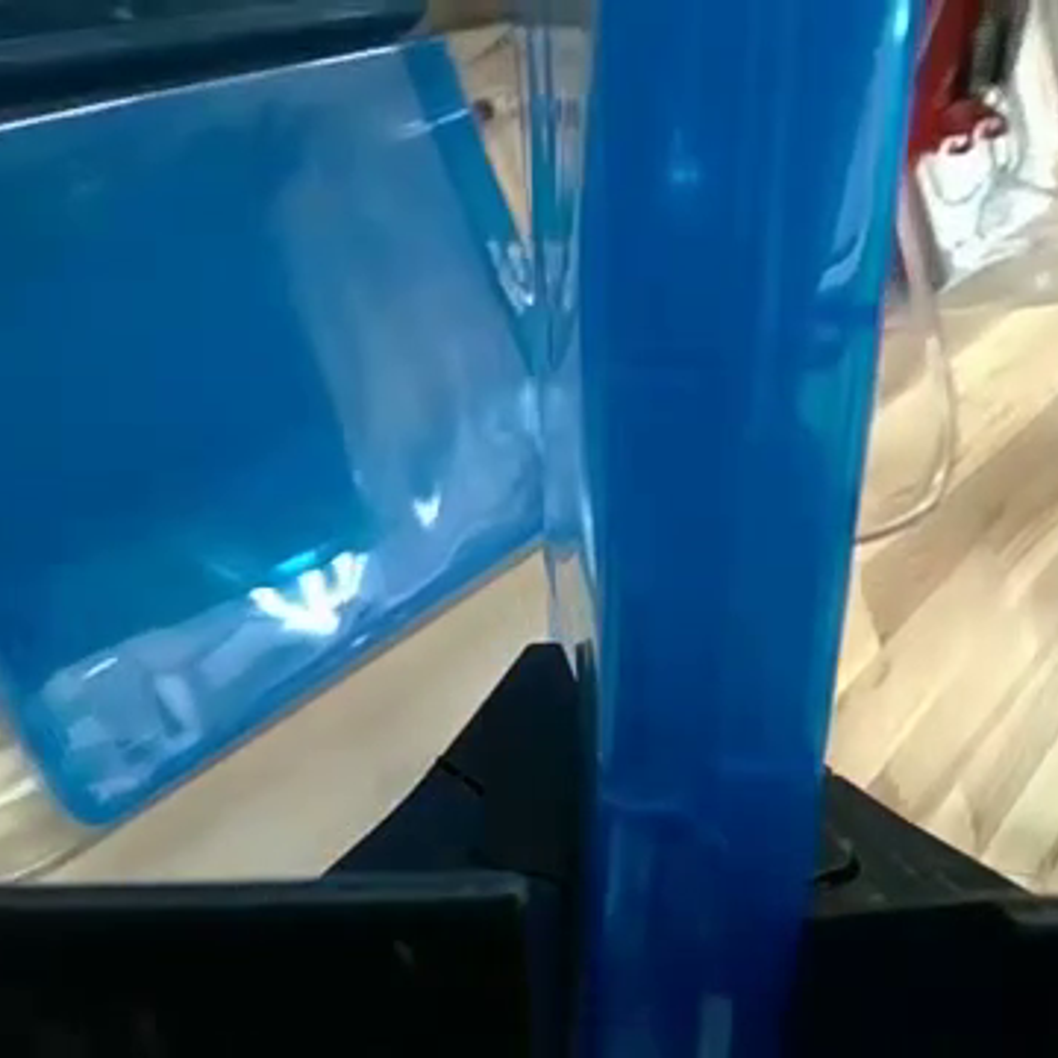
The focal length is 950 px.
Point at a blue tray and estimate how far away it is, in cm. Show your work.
Location: (142, 318)
Opposite edges: (64, 114), (381, 644)
Span in the image = sqrt((381 - 64)**2 + (644 - 114)**2) = 618 px
Real span ~ 13.4 cm
Depth = focal length * real span / span in the image = 950 * 13.4 / 618 = 20.6 cm
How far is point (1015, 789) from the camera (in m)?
0.48
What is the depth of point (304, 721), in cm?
23.6
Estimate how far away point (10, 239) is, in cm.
18.4
